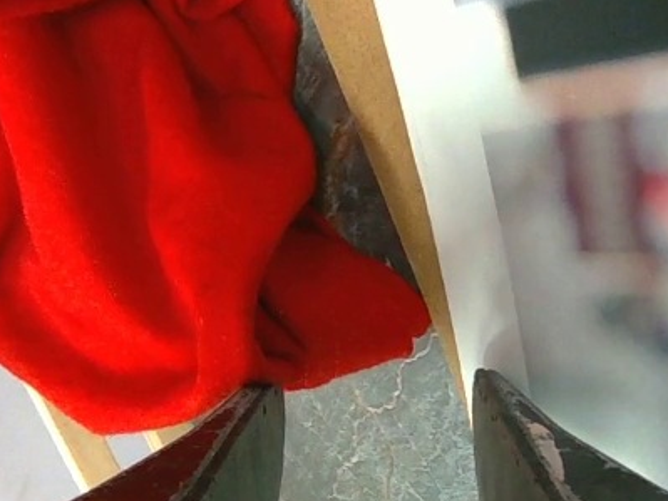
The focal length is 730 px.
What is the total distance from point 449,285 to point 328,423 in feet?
0.23

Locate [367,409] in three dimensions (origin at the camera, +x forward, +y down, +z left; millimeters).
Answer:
(187, 42, -9)

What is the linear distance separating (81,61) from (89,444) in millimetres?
141

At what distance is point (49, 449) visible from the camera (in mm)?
339

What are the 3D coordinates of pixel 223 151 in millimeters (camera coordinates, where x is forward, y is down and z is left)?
(150, -20, 22)

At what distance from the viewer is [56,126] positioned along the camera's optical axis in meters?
0.15

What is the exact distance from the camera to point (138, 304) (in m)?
0.15

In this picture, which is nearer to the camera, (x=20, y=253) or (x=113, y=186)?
(x=113, y=186)

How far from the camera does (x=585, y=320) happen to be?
12.8 centimetres

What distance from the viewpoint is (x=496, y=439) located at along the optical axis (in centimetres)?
11.3

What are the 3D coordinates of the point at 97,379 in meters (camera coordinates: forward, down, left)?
(0.173, 0.031, 0.055)

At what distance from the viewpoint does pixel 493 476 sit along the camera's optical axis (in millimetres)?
116

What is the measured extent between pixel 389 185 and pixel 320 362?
0.04m

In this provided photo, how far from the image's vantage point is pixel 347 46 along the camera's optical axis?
0.15m

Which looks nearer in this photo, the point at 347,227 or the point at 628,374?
the point at 628,374

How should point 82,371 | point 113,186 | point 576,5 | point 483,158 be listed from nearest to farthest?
point 576,5, point 483,158, point 113,186, point 82,371

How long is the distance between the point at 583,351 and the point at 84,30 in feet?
0.39

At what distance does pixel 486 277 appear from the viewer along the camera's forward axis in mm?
142

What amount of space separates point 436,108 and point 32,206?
8.7 cm

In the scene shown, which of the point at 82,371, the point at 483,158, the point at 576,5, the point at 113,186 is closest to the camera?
the point at 576,5

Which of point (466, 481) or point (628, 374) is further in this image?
point (466, 481)

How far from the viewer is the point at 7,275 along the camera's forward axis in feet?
0.64

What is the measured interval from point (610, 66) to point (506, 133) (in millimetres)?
23
